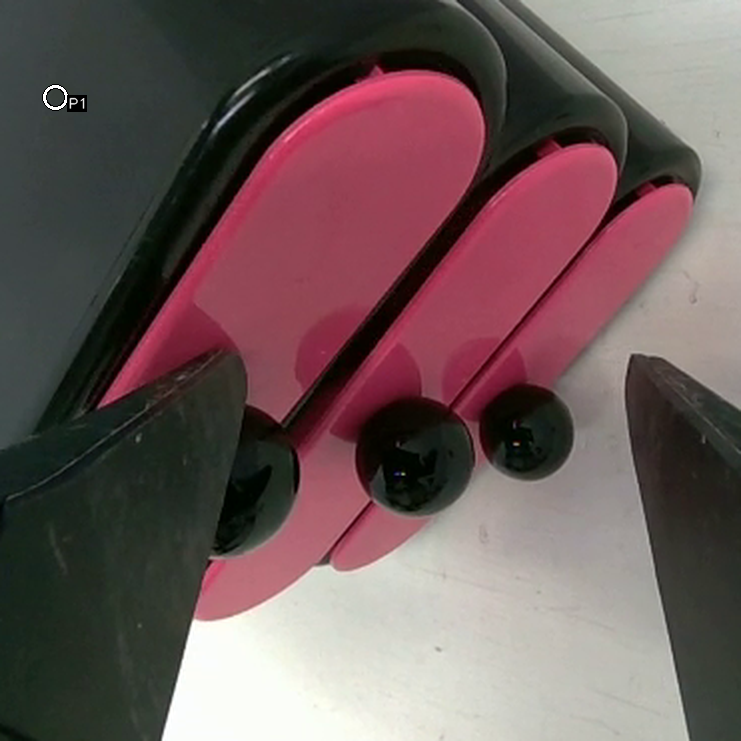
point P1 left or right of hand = left
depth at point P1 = 6 inches
